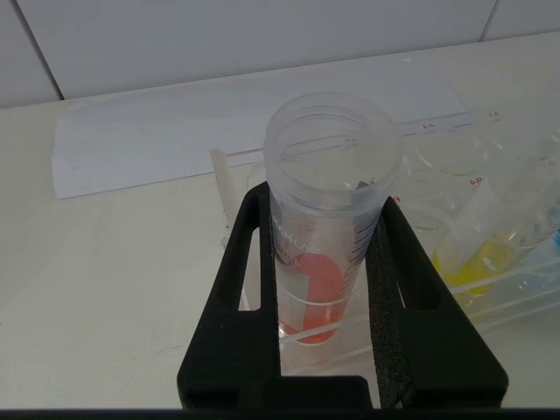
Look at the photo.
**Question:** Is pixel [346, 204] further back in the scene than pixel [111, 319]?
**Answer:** no

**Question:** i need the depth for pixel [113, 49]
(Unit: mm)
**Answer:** 292 mm

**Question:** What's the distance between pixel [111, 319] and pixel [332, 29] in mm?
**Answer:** 288 mm

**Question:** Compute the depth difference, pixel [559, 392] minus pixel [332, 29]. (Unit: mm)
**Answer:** -160 mm

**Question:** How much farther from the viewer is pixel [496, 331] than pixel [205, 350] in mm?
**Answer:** 117 mm

